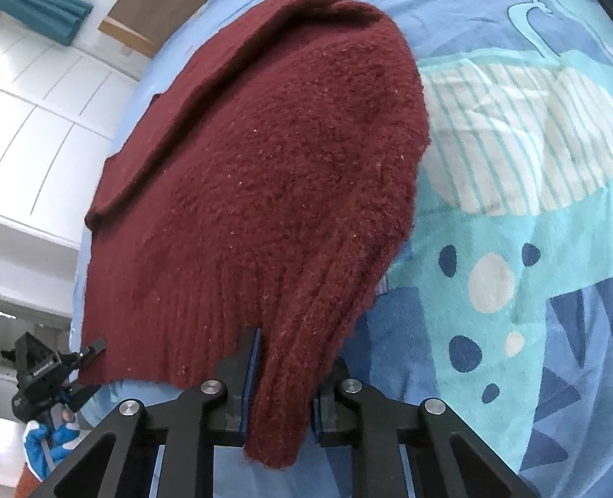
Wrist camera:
[request] In this picture, how far from the camera is point (112, 123)?
[reply] 48.1 in
[request] Which is at less depth: point (367, 295) or point (189, 361)?
[reply] point (367, 295)
[request] As seen in the photo, which lies farther from the camera: point (110, 58) or point (302, 127)?
[reply] point (110, 58)
[request] the depth at point (229, 406)?
[reply] 2.7 in
[request] how far apart point (367, 295) and point (110, 58)
[reply] 89.1 in
[request] How far off is point (489, 327) from whoever took this picture?
[reply] 3.0 in
[request] So how far is point (302, 127) from point (489, 327)?
[reply] 4.8 in
[request] How far is point (189, 361) from point (112, 123)?
[reply] 68.7 in
